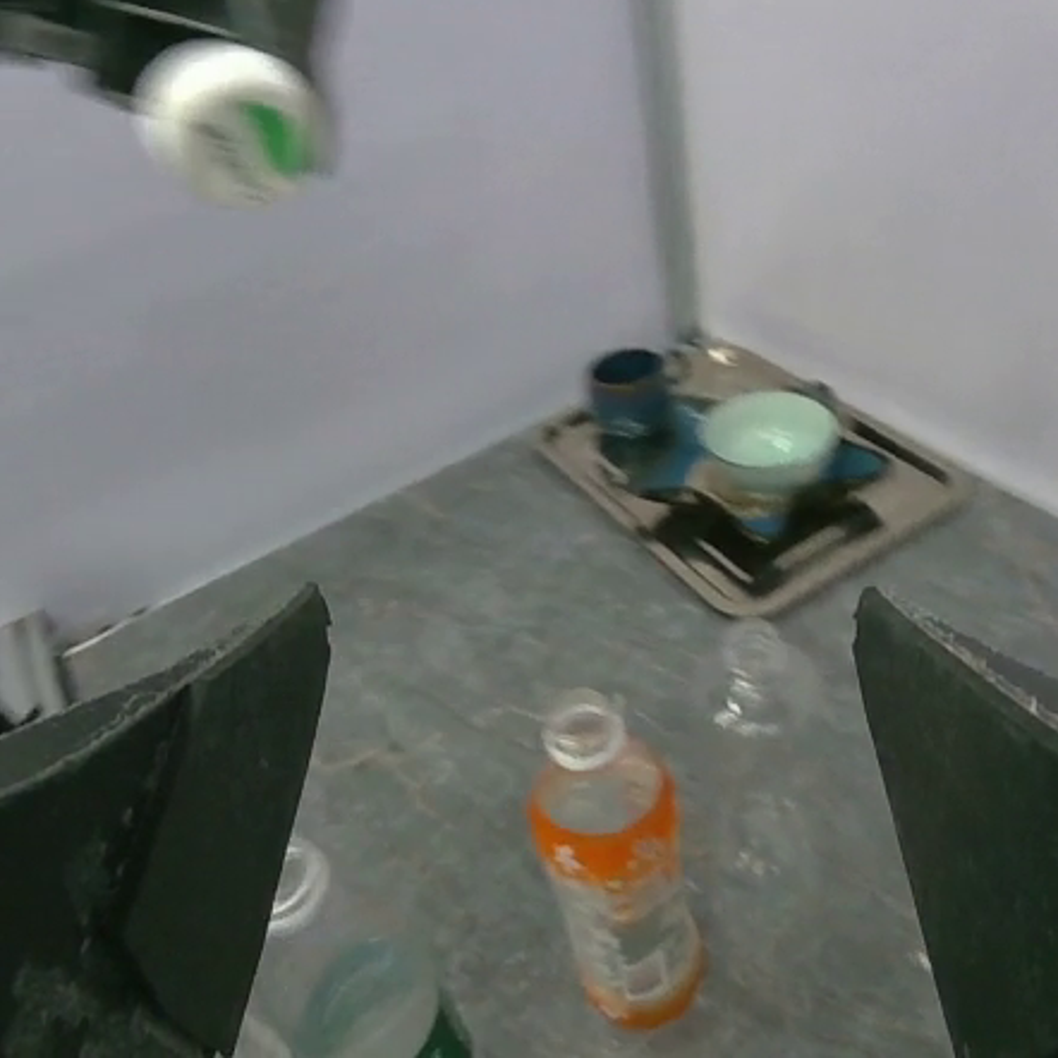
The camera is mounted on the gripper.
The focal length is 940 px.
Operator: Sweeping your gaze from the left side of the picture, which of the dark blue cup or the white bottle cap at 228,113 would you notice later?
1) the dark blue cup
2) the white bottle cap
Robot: 1
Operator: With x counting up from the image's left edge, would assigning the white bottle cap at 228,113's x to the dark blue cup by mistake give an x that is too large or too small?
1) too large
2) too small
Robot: 2
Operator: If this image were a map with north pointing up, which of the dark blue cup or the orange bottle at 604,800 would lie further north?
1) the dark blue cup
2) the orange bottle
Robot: 1
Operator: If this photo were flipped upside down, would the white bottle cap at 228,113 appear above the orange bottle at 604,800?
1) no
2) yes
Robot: 1
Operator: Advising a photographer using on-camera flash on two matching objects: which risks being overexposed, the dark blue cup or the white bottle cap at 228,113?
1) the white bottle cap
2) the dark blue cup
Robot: 1
